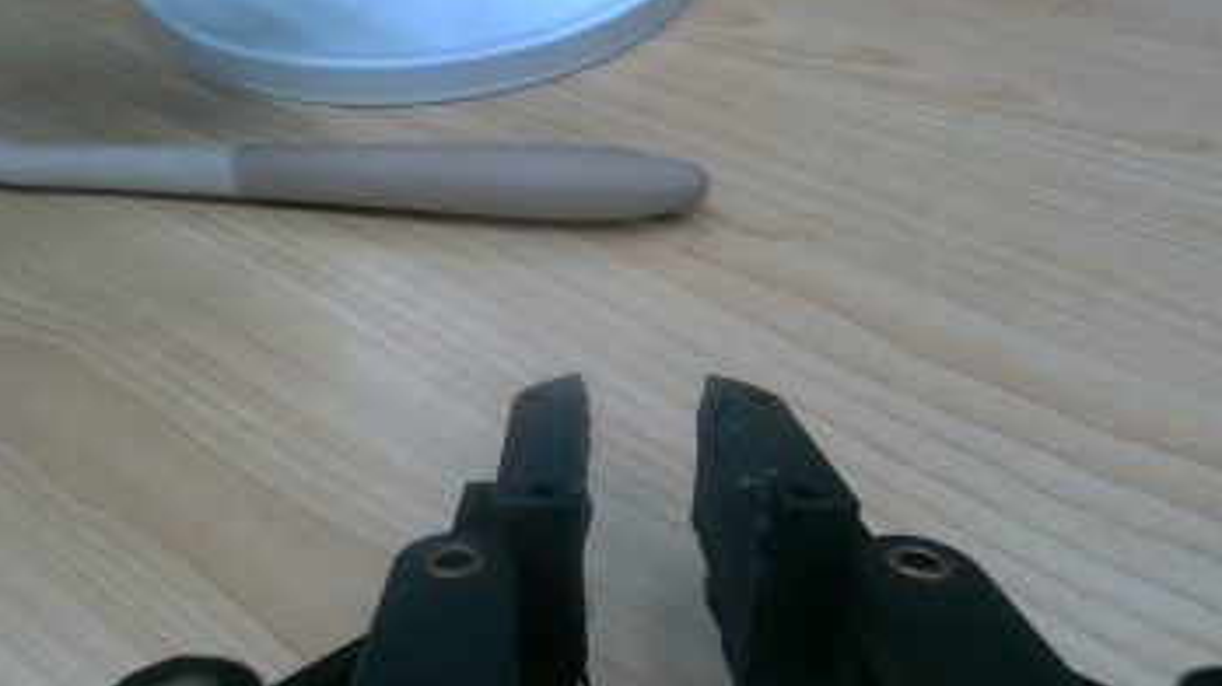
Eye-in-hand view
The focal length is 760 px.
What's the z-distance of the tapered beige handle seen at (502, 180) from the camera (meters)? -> 0.184 meters.
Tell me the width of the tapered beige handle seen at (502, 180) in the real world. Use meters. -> 0.016 meters.
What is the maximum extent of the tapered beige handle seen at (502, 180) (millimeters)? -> 120 millimeters.
